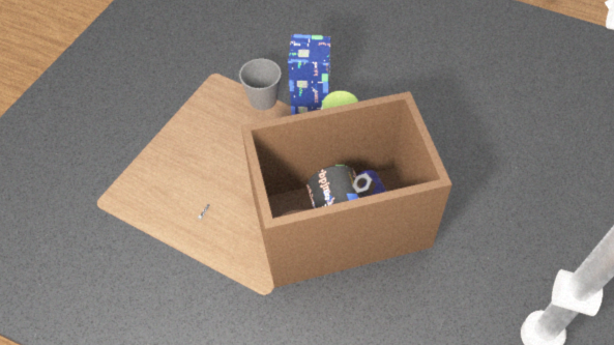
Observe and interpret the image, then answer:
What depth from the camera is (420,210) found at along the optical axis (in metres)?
1.030

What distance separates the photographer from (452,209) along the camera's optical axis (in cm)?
121.0

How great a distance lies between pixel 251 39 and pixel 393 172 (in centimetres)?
48.6

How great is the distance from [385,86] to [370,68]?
62 mm

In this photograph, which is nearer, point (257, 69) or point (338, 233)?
point (338, 233)

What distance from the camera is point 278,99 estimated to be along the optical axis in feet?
4.492

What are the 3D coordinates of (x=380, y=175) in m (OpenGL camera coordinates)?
(0.147, -0.006, -1.252)

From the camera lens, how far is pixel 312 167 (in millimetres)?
1186

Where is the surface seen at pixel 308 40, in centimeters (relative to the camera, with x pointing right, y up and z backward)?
(0.2, 24.8, -117.8)

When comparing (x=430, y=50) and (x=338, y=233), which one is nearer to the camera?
(x=338, y=233)

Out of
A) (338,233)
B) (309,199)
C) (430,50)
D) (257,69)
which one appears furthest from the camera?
(430,50)

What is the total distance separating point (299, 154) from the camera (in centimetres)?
114.2

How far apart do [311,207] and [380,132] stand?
202 mm

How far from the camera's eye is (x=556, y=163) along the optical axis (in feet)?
4.146

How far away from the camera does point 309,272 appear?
3.667 feet

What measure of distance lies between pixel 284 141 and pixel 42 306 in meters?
0.500

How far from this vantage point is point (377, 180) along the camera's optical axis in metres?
1.141

